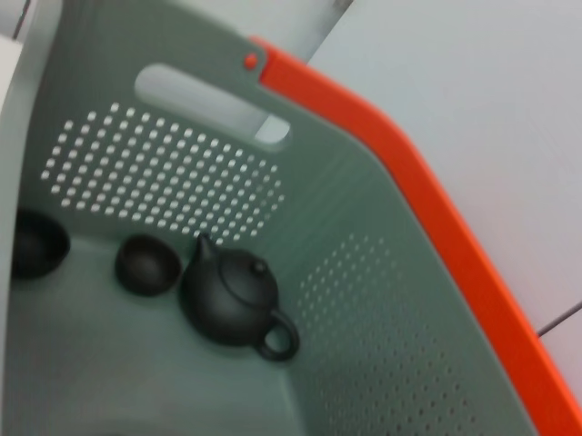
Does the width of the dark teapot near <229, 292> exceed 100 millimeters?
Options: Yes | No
No
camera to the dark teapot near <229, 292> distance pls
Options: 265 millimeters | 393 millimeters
393 millimeters
